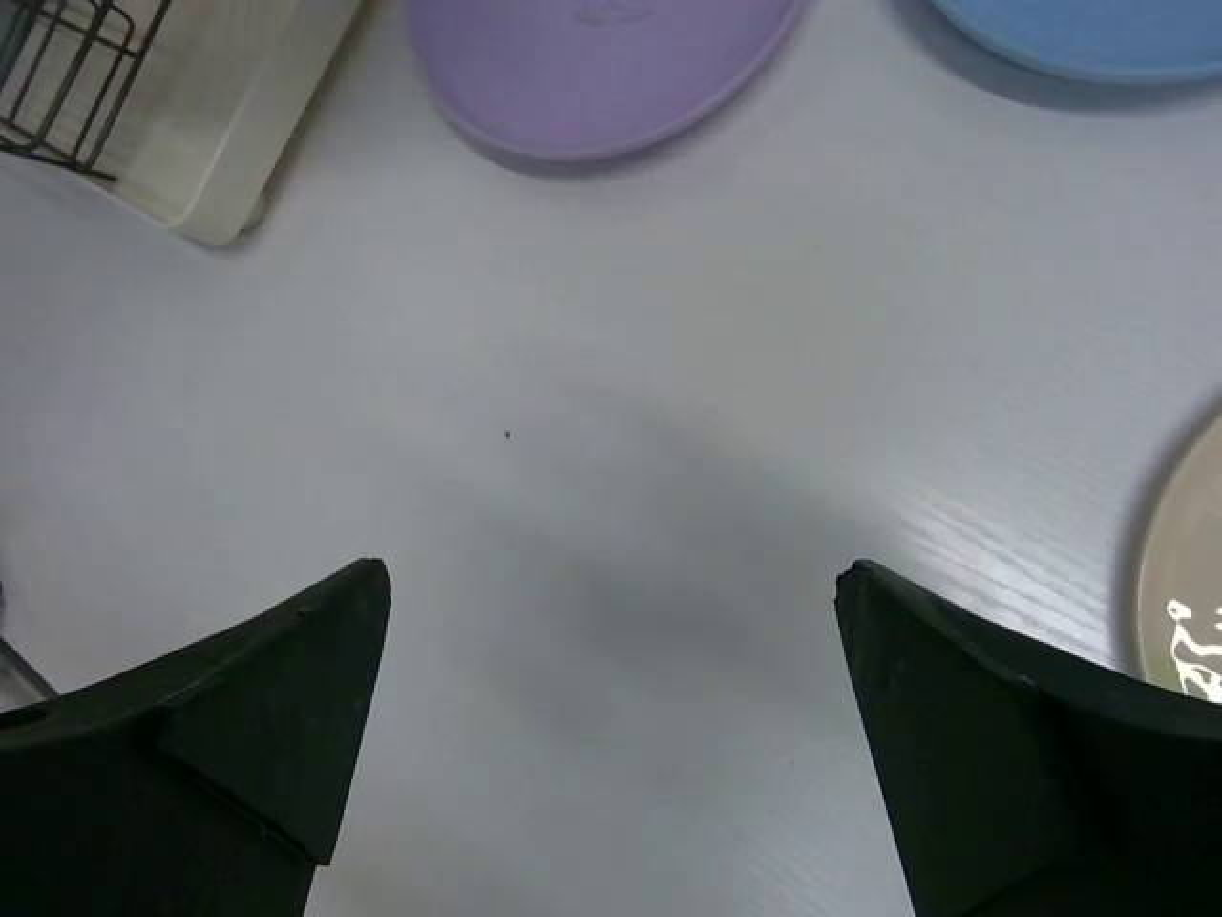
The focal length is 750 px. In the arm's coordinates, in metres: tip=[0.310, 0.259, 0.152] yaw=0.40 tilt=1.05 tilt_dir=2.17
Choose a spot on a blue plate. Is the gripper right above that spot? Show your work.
Blue plate: at (1087, 29)
Spot straight below the gripper: (747, 581)
Offset right in the picture ≈ 0.136 m
Offset up in the picture ≈ 0.202 m
Picture right, in the arm's axes = (cos(yaw), sin(yaw)) = (cos(0.40), sin(0.40)) = (0.921, 0.389)
Picture up, in the arm's axes = (-sin(yaw), cos(yaw)) = (-0.389, 0.921)
Move = offset right · picture right + offset up · picture up = 0.136 · (0.921, 0.389) + 0.202 · (-0.389, 0.921) = (0.047, 0.239) m
Target = tip + move = (0.310, 0.259) + (0.047, 0.239) = (0.357, 0.498) m
Length of the move = √(0.047² + 0.239²) = 0.244 m
Lined up (within 0.02 m)? 0.244 ≥ 0.02, so no
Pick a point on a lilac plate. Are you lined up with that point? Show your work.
Lilac plate: at (602, 69)
Spot straight below the gripper: (747, 581)
Offset right in the picture ≈ -0.058 m
Offset up in the picture ≈ 0.236 m
Picture right, in the arm's axes = (cos(yaw), sin(yaw)) = (cos(0.40), sin(0.40)) = (0.921, 0.389)
Picture up, in the arm's axes = (-sin(yaw), cos(yaw)) = (-0.389, 0.921)
Move = offset right · picture right + offset up · picture up = -0.058 · (0.921, 0.389) + 0.236 · (-0.389, 0.921) = (-0.145, 0.195) m
Target = tip + move = (0.310, 0.259) + (-0.145, 0.195) = (0.165, 0.454) m
Length of the move = √((-0.145)² + 0.195²) = 0.243 m
Lined up (within 0.02 m)? 0.243 ≥ 0.02, so no
